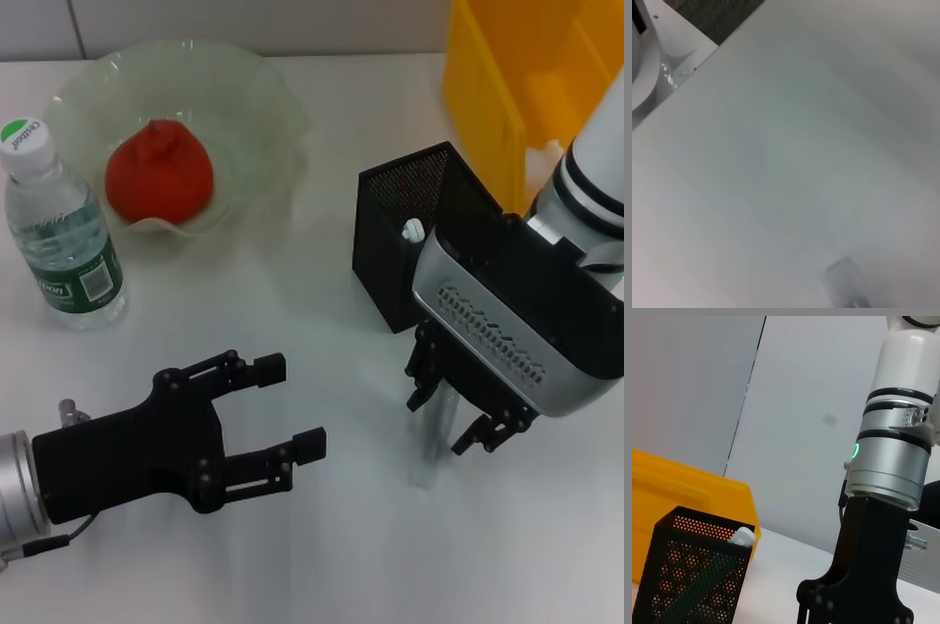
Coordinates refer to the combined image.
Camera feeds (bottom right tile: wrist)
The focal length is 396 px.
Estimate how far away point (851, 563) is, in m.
0.291
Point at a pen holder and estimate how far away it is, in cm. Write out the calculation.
Position in the image: (689, 576)
Edges: (645, 565), (741, 589)
Span in the image = √((741 - 645)² + (589 - 565)²) = 99 px
Real span ≈ 6.9 cm
Depth = focal length · real span / span in the image = 396 · 6.9 / 99 = 27.6 cm
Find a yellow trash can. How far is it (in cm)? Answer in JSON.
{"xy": [637, 492], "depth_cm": 41.8}
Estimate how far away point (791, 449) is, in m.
0.875
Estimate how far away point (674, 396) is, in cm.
67.1
